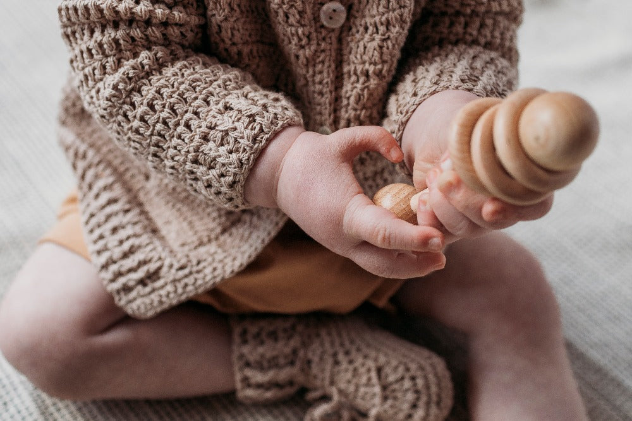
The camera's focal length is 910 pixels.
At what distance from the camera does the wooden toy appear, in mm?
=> Looks like 411mm.
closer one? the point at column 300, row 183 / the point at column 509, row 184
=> The point at column 509, row 184.
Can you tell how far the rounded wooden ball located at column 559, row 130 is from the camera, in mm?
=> Roughly 398mm.
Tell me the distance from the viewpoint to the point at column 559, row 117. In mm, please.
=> 398mm.
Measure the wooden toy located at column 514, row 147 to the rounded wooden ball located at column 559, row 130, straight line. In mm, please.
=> Somewhere around 22mm.
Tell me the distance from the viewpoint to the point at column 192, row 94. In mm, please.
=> 583mm from the camera.
